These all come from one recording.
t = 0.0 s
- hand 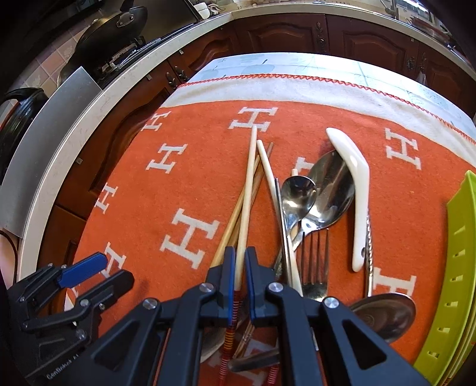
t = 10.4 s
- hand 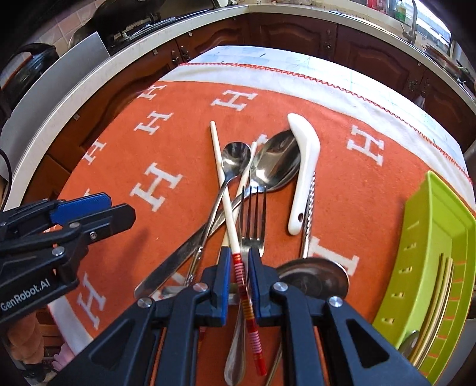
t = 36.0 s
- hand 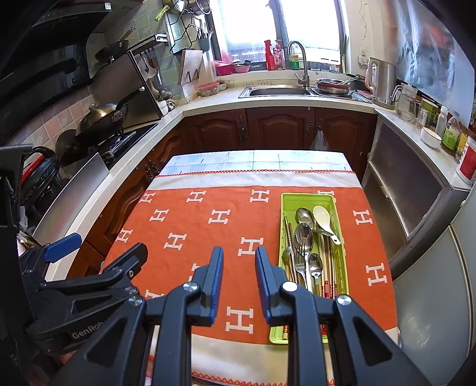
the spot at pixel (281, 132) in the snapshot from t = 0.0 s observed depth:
17.3cm
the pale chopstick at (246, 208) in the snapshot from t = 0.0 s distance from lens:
13.6cm
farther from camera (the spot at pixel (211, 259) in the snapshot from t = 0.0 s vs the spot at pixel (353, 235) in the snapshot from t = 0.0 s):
The spot at pixel (211, 259) in the snapshot from t = 0.0 s
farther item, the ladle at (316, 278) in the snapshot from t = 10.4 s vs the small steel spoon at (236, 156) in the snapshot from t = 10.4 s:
The small steel spoon
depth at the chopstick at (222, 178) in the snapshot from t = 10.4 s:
15.5cm
